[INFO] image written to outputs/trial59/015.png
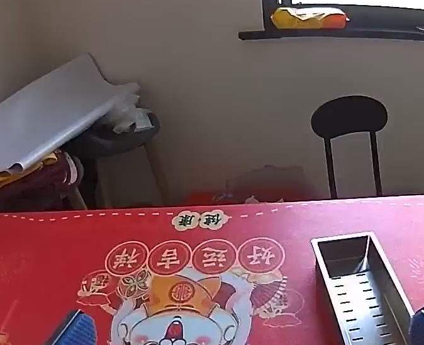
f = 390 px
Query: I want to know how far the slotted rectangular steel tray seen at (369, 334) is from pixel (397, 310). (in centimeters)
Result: 5.0
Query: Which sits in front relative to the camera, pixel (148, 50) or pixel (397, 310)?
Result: pixel (397, 310)
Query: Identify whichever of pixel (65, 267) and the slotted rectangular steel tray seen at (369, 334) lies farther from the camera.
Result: pixel (65, 267)
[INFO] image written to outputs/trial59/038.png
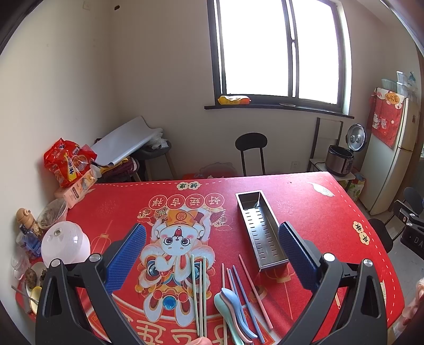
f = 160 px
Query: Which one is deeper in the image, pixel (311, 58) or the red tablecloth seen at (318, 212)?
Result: pixel (311, 58)
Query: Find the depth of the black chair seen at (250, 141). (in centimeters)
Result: 109.4
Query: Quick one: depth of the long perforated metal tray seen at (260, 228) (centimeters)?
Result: 47.1
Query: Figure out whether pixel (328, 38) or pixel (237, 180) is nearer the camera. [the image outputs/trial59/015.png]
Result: pixel (328, 38)
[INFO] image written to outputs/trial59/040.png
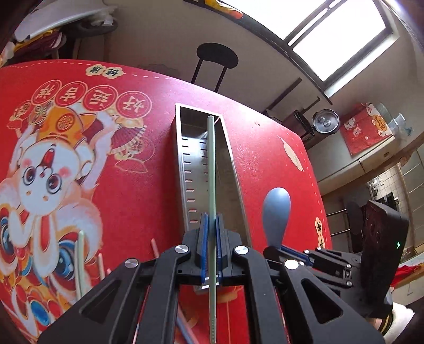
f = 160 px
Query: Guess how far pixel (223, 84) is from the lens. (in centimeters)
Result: 109.6
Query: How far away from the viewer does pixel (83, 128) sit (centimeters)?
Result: 19.4
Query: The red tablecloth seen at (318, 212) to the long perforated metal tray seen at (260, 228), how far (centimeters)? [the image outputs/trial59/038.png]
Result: 24.0
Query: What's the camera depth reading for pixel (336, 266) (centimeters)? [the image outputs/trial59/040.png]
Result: 12.3
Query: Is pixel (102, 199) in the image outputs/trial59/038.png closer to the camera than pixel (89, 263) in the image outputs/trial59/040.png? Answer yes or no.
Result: No.
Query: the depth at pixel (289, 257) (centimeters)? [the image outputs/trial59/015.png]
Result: 57.5
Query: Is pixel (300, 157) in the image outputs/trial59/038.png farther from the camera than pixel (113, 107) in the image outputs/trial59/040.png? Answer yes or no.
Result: Yes.
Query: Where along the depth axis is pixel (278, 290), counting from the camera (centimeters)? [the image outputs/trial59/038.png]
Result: 29.9
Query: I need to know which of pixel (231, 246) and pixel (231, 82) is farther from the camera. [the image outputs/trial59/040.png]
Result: pixel (231, 82)
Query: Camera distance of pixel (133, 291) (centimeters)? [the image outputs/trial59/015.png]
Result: 54.9
